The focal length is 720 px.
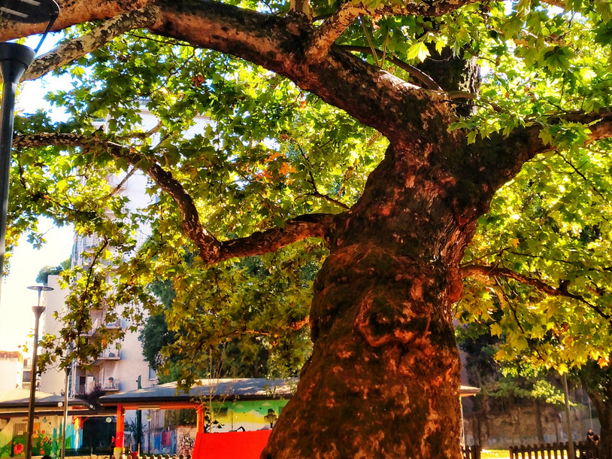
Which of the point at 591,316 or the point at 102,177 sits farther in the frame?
the point at 102,177

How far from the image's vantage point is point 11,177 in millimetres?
12471

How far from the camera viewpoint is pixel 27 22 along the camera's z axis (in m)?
5.26

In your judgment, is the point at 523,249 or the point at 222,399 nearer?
the point at 523,249

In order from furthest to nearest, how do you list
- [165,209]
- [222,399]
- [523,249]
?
[222,399], [165,209], [523,249]

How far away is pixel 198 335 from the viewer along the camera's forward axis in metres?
14.3

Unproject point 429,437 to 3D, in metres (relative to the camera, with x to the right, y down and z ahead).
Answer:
(1.21, 2.02, 7.13)

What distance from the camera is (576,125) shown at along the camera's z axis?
7667mm

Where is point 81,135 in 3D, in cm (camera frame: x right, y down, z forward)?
(-300, -127, 992)

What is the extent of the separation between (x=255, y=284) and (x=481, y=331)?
6478 mm

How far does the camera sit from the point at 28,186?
1265cm

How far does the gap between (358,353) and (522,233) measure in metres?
4.58

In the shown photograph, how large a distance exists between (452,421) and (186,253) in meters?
8.13

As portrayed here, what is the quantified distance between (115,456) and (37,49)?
27.8m

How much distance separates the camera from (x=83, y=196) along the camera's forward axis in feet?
43.0

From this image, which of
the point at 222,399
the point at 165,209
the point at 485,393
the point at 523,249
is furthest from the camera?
the point at 485,393

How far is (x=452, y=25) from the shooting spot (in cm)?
819

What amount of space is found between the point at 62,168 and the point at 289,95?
4227 mm

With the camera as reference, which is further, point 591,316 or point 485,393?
point 485,393

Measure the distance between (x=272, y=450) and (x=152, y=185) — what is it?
598 cm

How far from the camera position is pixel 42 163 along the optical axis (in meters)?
12.7

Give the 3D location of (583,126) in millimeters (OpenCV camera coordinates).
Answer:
(3030, -1119, 7648)

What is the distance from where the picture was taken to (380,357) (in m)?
7.25
